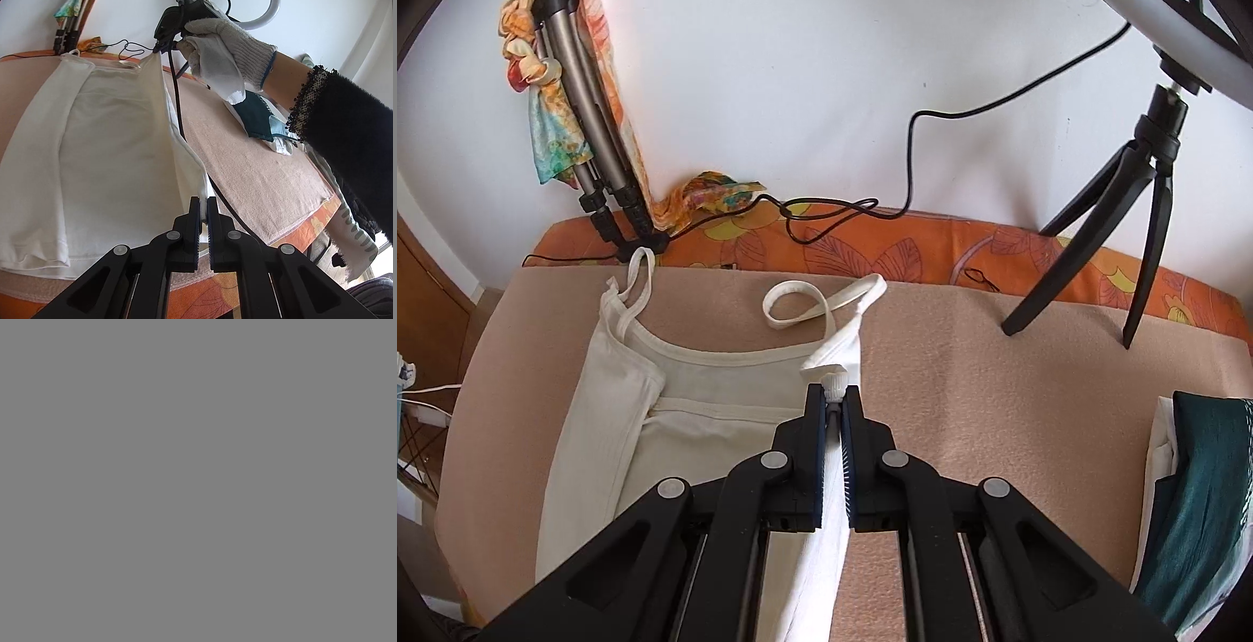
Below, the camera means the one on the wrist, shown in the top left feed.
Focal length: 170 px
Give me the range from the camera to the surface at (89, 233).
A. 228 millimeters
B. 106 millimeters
B
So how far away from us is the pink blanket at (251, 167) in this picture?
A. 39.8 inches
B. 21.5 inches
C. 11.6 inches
C
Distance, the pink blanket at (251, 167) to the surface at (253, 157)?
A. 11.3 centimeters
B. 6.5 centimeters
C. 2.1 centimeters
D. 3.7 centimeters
D
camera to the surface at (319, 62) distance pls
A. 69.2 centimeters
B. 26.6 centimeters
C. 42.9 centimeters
A
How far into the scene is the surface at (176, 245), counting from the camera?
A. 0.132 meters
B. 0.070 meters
B
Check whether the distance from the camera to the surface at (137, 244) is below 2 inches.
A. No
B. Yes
A
